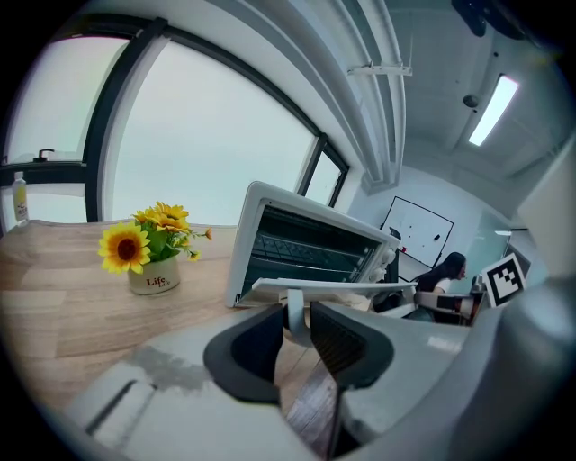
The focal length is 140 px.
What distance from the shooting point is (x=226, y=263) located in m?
0.409

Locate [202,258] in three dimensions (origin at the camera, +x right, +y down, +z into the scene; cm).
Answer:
(-27.6, 8.3, 37.6)

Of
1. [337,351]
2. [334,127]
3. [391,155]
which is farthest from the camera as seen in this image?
[391,155]

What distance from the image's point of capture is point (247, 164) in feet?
3.218

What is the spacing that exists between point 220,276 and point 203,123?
933mm

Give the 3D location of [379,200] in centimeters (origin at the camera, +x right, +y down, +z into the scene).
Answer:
(183.2, -65.9, 245.0)

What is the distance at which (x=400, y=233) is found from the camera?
80.15 inches

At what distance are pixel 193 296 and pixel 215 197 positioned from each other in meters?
0.843

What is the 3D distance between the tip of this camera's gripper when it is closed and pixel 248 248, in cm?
12.8

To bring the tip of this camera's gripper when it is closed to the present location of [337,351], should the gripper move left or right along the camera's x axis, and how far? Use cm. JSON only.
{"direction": "right", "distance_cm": 2.1}

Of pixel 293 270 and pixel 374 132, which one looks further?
pixel 374 132

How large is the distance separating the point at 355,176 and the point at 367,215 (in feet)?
3.327

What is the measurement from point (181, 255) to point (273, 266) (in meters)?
0.313

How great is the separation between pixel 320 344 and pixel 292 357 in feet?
0.648

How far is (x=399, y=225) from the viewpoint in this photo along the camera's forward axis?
2.060 m

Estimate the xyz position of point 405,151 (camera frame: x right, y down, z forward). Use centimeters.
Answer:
(240.2, -168.5, 205.5)

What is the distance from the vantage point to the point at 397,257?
3.972ft

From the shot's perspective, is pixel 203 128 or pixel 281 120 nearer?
pixel 203 128

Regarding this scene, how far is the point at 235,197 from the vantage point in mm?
1024

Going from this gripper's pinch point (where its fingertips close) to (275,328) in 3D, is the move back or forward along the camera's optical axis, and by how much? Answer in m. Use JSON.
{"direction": "back", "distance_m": 0.023}

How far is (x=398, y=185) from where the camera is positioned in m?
2.203

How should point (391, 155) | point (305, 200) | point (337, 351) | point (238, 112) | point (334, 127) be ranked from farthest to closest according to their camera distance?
point (391, 155) > point (334, 127) > point (238, 112) > point (305, 200) > point (337, 351)

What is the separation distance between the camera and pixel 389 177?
6.932 feet

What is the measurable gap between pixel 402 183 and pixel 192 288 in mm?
3294

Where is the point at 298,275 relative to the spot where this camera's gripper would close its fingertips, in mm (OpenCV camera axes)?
(10, 41, 180)

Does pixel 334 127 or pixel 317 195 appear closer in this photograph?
pixel 334 127

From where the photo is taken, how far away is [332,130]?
3.829ft
